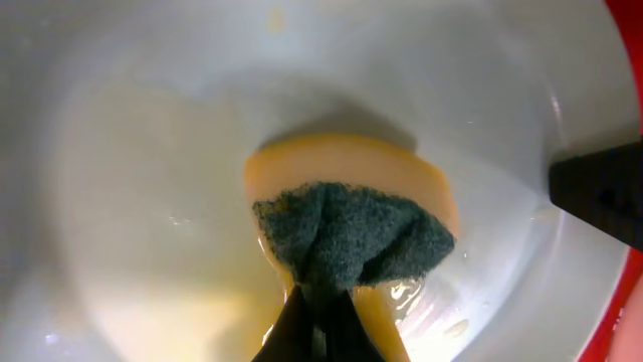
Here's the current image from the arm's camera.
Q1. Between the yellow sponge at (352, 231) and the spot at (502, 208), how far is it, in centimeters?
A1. About 6.1 cm, straight-line.

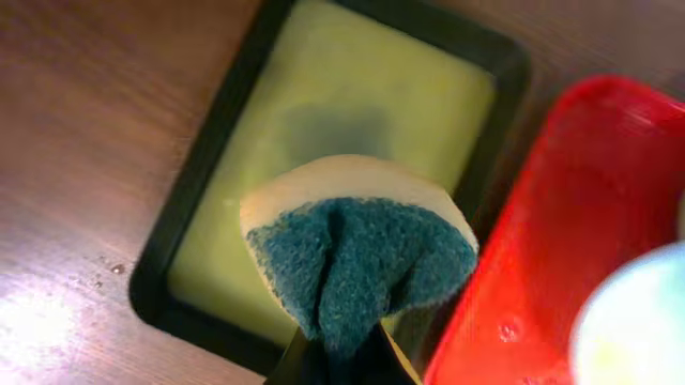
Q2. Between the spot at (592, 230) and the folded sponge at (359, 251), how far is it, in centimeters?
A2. About 27.6 cm, straight-line.

